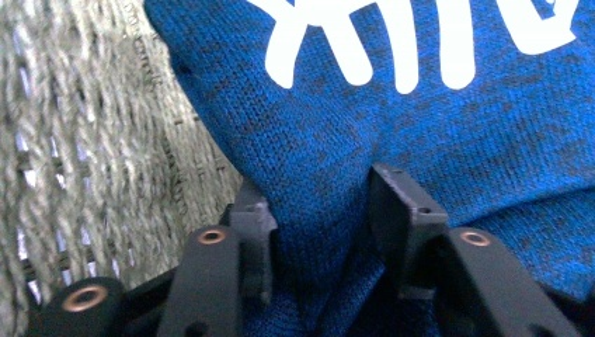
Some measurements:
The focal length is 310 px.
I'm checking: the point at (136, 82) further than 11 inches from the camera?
no
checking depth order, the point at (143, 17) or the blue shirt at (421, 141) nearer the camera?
the blue shirt at (421, 141)
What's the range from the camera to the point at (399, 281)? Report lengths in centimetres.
7.8 centimetres
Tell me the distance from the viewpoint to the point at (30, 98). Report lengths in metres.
0.081 metres
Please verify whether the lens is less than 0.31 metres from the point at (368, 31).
yes
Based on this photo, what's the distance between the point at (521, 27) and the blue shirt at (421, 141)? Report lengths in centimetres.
8.2 centimetres
